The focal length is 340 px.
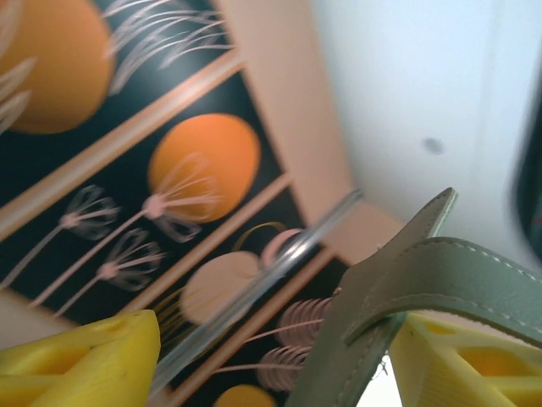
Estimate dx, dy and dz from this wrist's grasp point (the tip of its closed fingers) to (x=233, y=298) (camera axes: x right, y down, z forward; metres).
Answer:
(-0.111, 0.245, 0.919)

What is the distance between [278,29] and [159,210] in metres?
0.460

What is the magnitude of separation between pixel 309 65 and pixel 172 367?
2.912 ft

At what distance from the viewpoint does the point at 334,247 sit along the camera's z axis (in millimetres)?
1047

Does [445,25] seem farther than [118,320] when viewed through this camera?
Yes

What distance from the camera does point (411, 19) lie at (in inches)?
70.59

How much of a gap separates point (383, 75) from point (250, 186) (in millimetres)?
1793

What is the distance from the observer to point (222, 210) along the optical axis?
0.833 m

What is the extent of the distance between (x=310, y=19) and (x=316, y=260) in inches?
25.86

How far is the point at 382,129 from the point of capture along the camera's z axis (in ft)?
8.539

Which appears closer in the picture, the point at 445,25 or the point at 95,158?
the point at 95,158

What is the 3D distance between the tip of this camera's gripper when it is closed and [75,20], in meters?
0.583

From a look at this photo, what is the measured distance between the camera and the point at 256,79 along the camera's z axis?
2.364 feet

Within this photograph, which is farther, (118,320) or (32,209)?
(32,209)

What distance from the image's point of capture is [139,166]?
65.4cm

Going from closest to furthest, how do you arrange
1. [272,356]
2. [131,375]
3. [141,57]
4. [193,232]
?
[131,375]
[141,57]
[193,232]
[272,356]

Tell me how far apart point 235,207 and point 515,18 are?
4.993 ft

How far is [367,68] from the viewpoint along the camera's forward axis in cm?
228.6

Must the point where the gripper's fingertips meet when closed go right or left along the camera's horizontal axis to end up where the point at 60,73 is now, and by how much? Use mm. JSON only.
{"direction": "left", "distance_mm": 324}

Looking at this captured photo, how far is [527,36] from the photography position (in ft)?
4.760

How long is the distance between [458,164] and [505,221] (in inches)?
20.63

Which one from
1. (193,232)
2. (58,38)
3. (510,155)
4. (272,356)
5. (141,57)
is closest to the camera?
(58,38)

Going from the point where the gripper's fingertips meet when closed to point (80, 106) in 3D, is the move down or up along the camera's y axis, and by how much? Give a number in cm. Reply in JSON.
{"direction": "up", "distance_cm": 19.8}

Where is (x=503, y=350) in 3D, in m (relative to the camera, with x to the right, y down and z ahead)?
(0.049, 0.030, 0.069)

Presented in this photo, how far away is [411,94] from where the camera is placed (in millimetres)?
2149

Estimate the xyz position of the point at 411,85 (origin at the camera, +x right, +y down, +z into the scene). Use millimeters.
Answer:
(892, -756, 2095)

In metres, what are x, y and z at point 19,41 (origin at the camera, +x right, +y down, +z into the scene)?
(-0.352, -0.231, 0.469)
